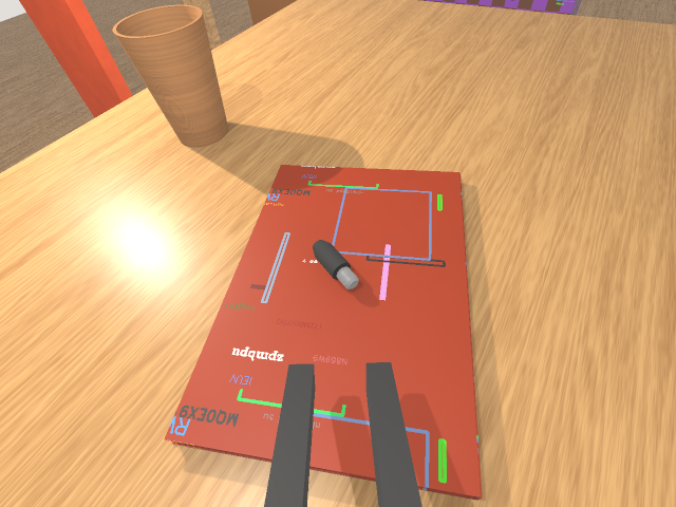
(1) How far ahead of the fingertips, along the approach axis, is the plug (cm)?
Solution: ~9.3cm
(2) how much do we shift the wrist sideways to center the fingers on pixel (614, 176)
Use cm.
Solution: 23.7cm right
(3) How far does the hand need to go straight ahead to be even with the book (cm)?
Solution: ~6.4cm
